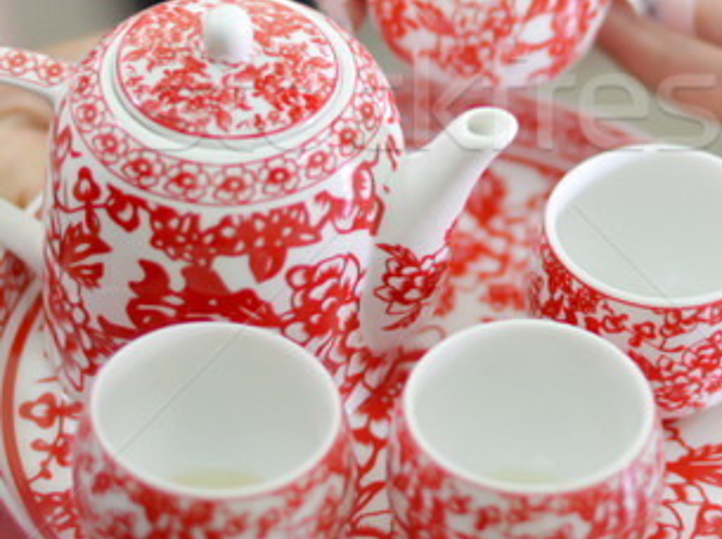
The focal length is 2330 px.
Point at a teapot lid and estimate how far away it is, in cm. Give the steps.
Location: (228, 67)
Endpoints: (114, 65), (346, 69)
Apparent size = √((346 − 114)² + (69 − 65)²) = 232 px
Physical size ≈ 5.9 cm
Depth = focal length × physical size ÷ apparent size = 2330 × 5.9 ÷ 232 = 59.3 cm
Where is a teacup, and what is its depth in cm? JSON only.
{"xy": [214, 469], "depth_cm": 59.8}
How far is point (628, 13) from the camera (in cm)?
77.1
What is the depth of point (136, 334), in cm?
60.3
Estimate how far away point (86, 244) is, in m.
0.593
